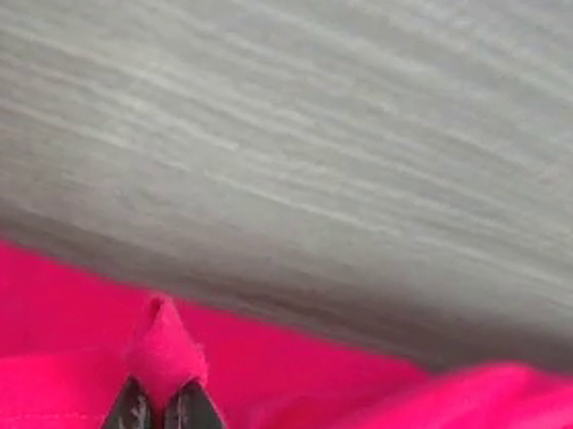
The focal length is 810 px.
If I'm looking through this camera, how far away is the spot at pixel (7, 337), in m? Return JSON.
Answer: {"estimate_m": 0.209}
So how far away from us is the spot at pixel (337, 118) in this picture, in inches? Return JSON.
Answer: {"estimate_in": 10.0}
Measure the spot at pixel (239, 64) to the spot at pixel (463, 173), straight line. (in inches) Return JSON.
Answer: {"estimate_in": 3.4}
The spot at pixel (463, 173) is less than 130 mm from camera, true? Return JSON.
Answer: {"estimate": false}
